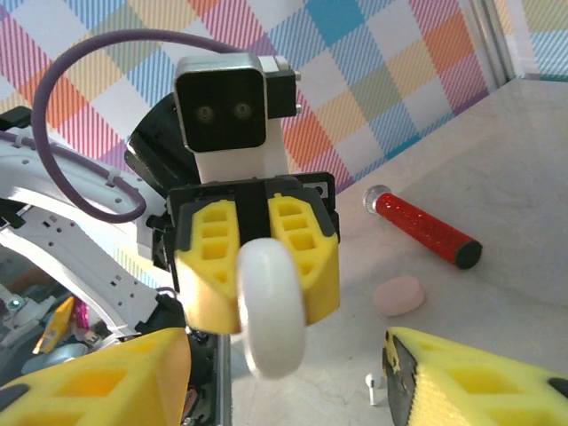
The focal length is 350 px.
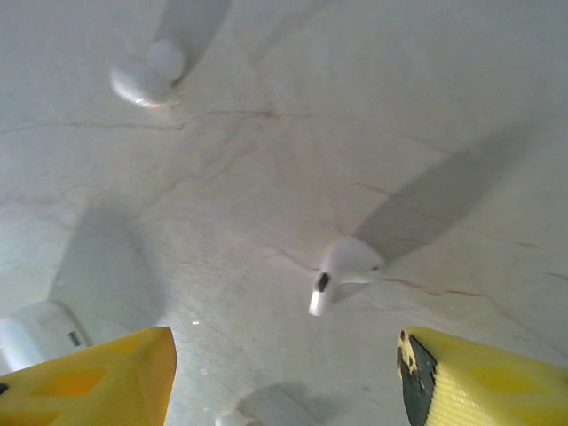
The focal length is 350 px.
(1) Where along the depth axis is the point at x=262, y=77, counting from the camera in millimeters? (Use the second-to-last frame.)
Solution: 158 millimetres.
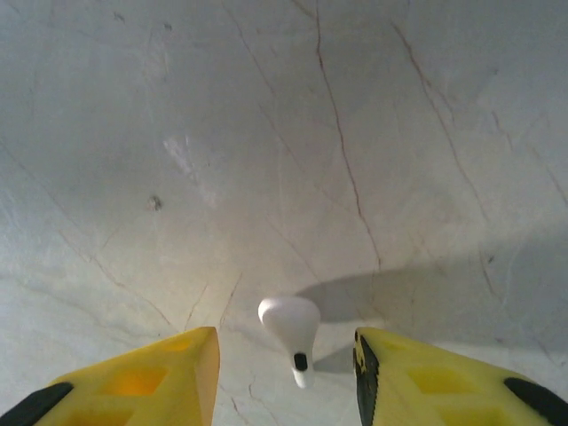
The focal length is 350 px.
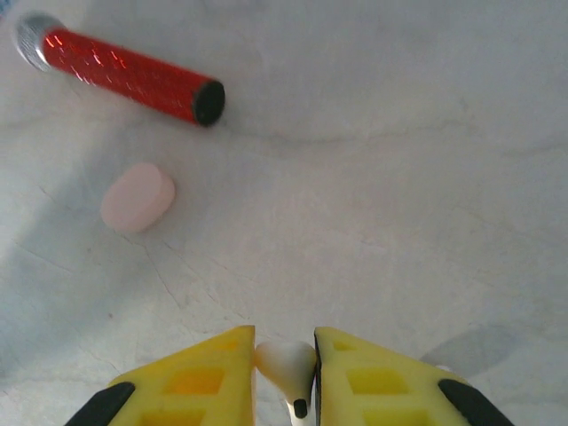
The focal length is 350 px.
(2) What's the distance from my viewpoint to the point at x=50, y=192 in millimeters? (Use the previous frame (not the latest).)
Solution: Around 99 millimetres.
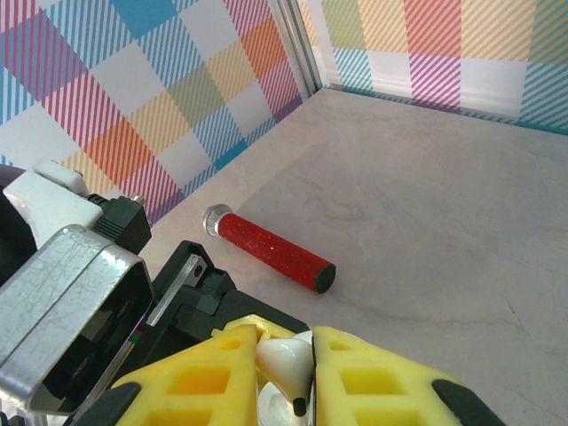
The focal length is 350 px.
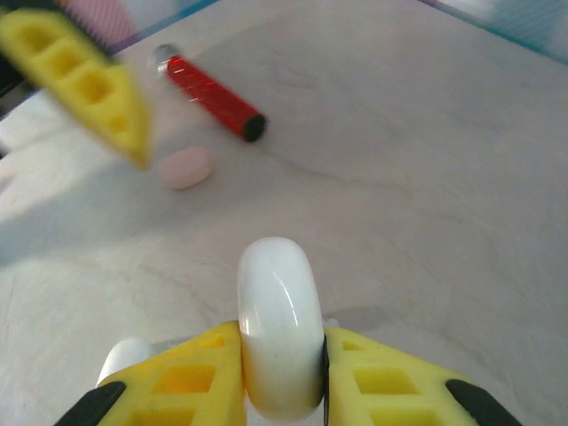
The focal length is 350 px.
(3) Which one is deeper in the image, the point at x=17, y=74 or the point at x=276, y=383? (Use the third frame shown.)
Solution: The point at x=276, y=383 lies farther out.
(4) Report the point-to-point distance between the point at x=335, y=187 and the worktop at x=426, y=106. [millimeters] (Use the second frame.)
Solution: Close to 33 millimetres.
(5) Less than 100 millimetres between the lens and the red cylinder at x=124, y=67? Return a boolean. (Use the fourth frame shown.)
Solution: false
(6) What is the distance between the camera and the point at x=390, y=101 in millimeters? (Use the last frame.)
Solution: It's roughly 430 millimetres from the lens.
